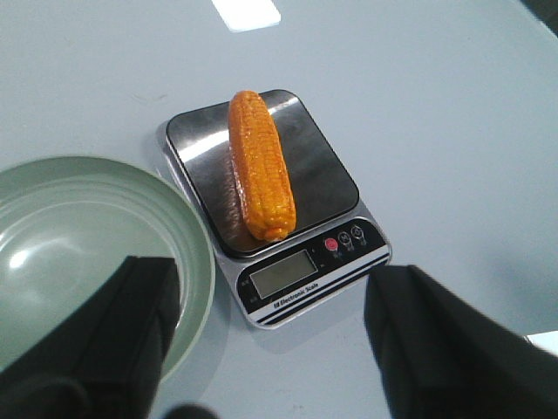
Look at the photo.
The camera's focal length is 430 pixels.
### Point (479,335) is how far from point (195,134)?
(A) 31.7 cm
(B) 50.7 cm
A

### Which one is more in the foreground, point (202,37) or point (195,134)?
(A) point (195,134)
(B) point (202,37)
A

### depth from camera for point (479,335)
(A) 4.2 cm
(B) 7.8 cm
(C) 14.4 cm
B

